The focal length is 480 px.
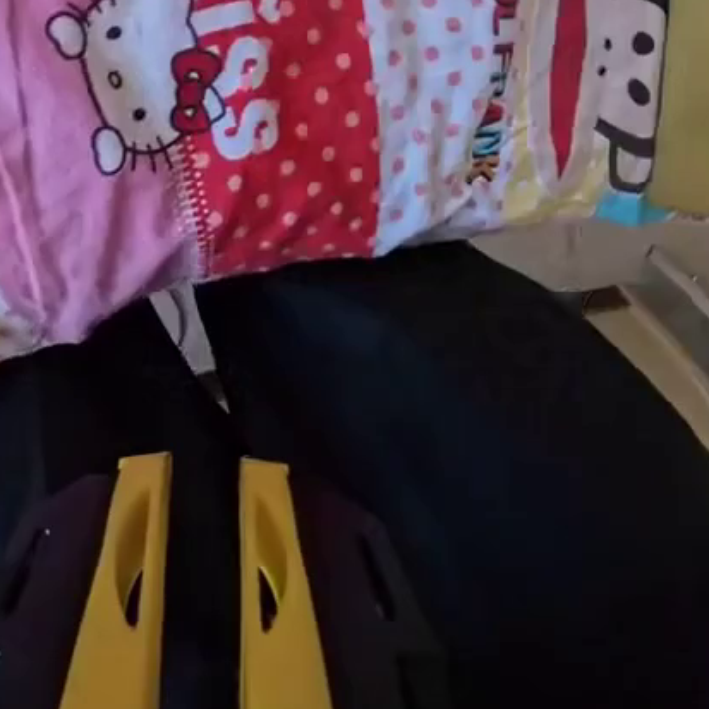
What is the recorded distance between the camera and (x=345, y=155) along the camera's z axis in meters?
0.230

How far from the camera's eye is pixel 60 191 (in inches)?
6.87

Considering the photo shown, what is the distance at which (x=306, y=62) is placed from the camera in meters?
0.197

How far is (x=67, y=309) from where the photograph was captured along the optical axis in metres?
0.214

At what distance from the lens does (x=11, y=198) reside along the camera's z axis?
0.165 metres

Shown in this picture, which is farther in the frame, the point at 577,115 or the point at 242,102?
the point at 577,115

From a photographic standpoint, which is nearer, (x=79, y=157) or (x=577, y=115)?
(x=79, y=157)

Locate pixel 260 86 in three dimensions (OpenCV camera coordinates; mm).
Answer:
(-32, -114, 191)

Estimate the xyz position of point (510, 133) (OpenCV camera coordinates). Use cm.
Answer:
(9.3, -12.7, 26.8)

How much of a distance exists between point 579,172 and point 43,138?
1.000 feet

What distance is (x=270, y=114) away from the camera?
20.0 centimetres

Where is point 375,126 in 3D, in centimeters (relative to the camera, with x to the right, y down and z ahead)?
(1.5, -10.9, 22.9)

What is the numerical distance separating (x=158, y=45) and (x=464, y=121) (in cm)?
15.5

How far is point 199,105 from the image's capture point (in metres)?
0.185

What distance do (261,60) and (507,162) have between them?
156mm

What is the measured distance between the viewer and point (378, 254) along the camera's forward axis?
28.4 cm

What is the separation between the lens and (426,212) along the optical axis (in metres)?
0.270

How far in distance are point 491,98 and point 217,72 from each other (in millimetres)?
145

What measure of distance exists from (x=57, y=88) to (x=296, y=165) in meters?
0.107

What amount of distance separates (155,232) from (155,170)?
29 millimetres
